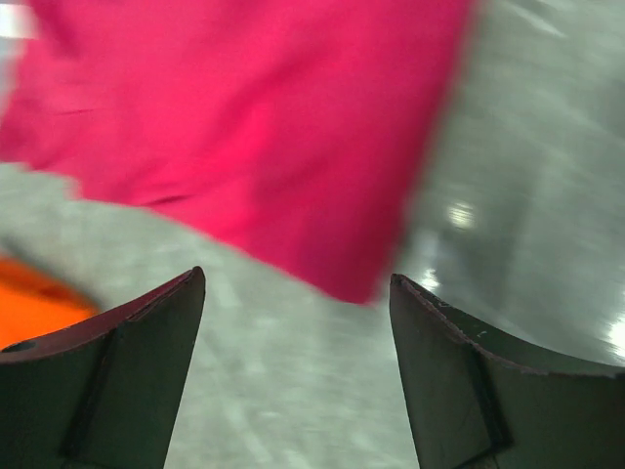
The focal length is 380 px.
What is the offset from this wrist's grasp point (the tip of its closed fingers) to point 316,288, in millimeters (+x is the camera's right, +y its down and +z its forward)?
(9, 10, 54)

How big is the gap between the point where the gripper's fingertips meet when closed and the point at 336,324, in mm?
68

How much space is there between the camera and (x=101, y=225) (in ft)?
0.999

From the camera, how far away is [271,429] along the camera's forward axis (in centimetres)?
23.4

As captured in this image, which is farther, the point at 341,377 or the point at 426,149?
the point at 341,377

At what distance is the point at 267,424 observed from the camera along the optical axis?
236mm

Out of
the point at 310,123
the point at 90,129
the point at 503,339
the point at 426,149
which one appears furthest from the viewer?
the point at 90,129

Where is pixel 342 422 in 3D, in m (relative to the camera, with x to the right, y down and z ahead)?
(0.017, 0.102, 0.210)

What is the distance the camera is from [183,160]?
244 mm

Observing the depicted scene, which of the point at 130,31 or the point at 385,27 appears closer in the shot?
the point at 385,27

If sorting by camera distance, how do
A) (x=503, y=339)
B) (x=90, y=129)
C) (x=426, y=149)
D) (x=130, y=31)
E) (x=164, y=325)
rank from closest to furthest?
(x=503, y=339) → (x=164, y=325) → (x=426, y=149) → (x=130, y=31) → (x=90, y=129)

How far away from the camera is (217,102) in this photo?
8.69 inches

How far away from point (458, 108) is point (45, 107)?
317 millimetres

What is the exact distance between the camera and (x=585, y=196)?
149mm

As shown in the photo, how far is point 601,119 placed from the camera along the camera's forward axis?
0.145 meters

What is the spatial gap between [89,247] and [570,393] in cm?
34.5

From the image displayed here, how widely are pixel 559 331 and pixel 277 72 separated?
181mm

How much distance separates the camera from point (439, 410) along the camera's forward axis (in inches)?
3.63

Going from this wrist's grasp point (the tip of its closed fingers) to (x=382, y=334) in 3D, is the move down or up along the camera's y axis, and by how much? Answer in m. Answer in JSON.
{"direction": "down", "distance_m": 0.032}

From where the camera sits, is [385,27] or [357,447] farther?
[357,447]

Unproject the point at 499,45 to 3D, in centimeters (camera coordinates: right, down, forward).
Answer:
(7.9, -8.1, 15.9)

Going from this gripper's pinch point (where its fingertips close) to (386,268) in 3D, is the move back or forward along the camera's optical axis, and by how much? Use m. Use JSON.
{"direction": "forward", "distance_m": 0.041}

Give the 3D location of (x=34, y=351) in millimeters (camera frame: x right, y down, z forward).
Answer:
(-53, 22, 72)

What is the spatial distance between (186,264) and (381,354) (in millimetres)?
144

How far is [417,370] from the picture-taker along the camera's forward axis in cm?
11.1

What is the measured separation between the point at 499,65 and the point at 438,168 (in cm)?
4.8

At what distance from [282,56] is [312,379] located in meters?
0.179
